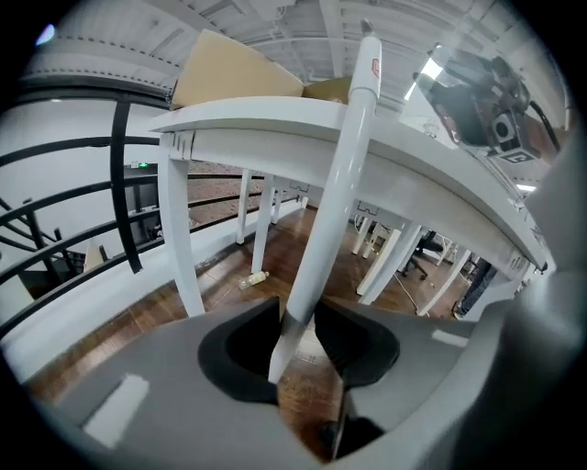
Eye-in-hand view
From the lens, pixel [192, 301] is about 37.4 cm away.
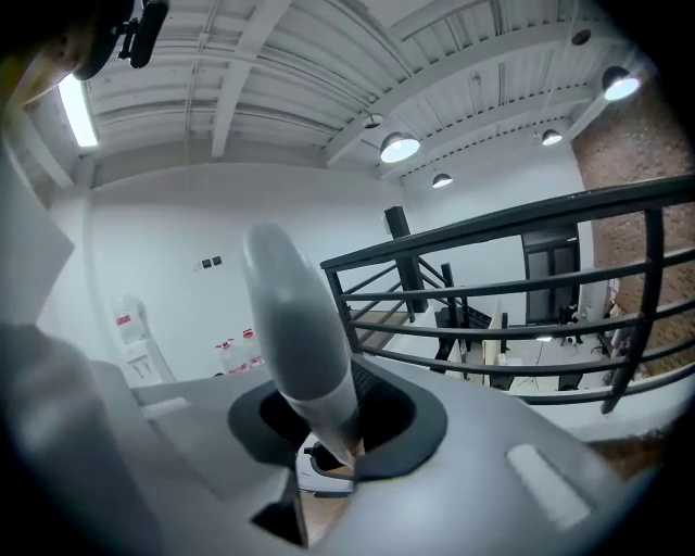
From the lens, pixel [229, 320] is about 163.2 cm away.
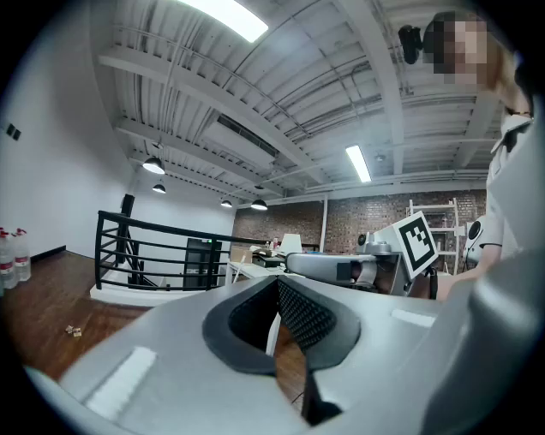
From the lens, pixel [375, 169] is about 269.4 cm away.
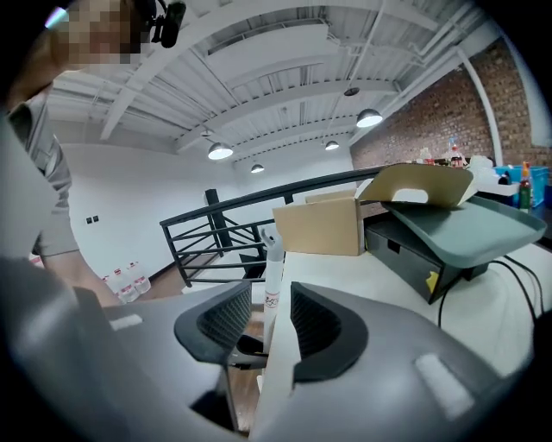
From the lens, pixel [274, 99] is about 208.6 cm away.
